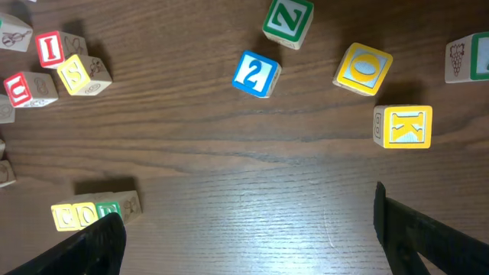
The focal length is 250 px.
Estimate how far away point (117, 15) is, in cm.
25.0
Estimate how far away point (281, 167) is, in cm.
23.2
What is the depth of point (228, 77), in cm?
23.2
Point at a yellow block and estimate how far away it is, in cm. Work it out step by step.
Location: (72, 72)
Edges: (66, 61), (80, 87)
Apparent size = √((80 - 66)² + (87 - 61)²) = 30 px
Physical size ≈ 2.9 cm
Distance = focal length · physical size / apparent size = 250 · 2.9 / 30 = 24.2 cm
